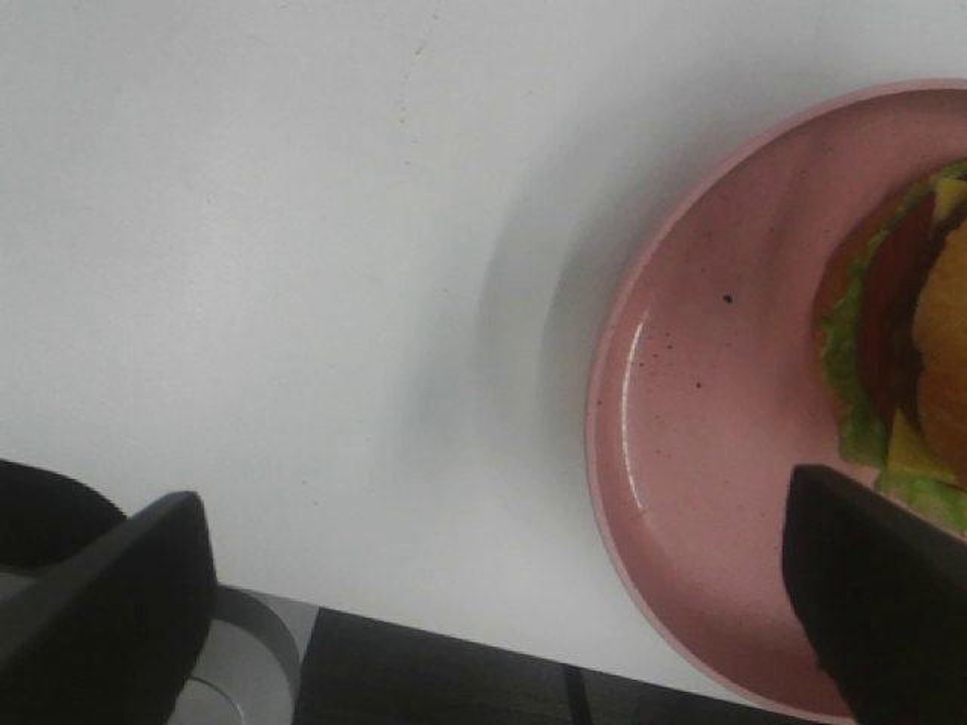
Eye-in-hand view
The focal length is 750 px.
Question: The round pink plate near 712,453, left or right of the fingertips, and how much?
A. left: 0.079 metres B. right: 0.079 metres
Answer: B

Question: Along the line the hand is pointing, how far ahead of the fingertips does the round pink plate near 712,453 lie?
A. 0.256 metres B. 0.541 metres C. 0.121 metres
Answer: C

